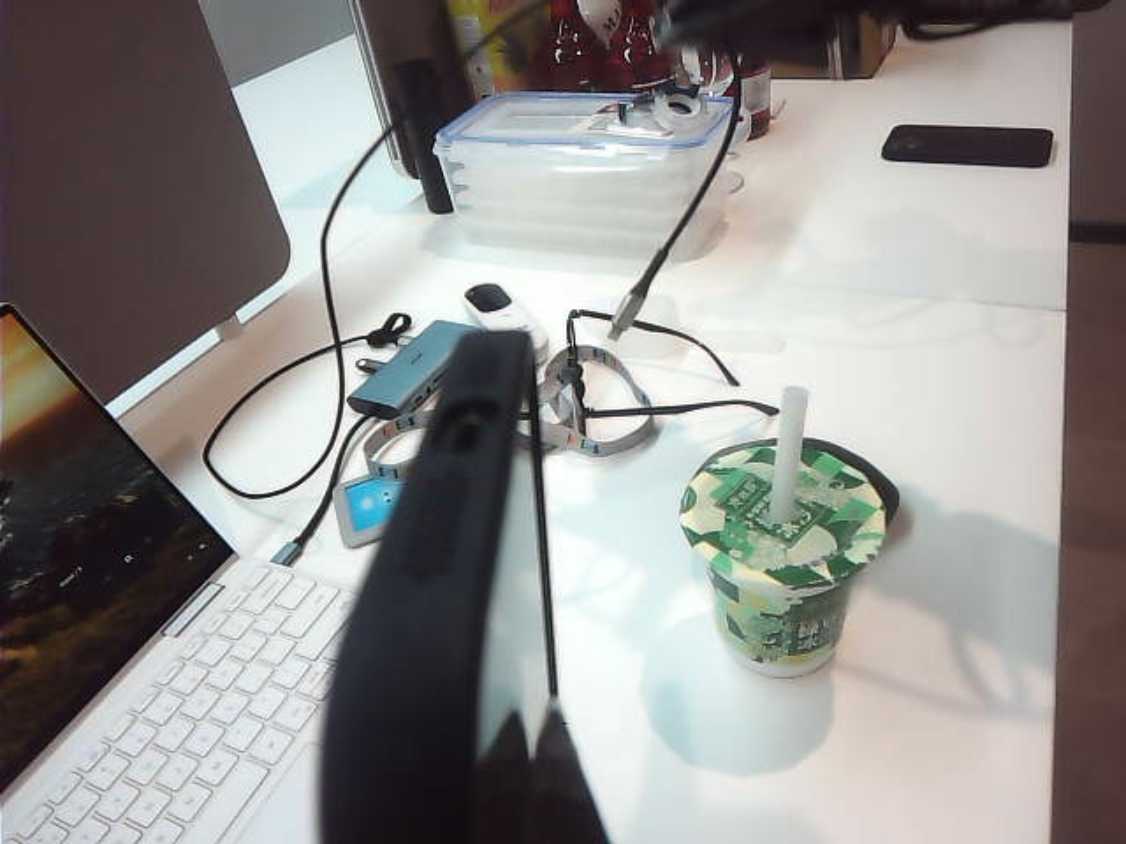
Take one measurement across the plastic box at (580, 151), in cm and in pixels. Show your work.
True size ≈ 16.4 cm
Edges: (577, 250), (583, 94)
Size in the image = √((583 - 577)² + (250 - 94)²) = 156 px
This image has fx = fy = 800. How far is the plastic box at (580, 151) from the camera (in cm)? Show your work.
Distance = focal length × true size / size in the image = 800 × 16.4 / 156 = 84.1 cm
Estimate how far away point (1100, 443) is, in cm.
154.8
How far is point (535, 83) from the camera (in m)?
0.965
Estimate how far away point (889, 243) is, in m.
0.744
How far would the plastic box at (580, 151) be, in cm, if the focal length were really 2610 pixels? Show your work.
Distance = focal length × true size / size in the image = 2610 × 16.4 / 156 = 274.4 cm
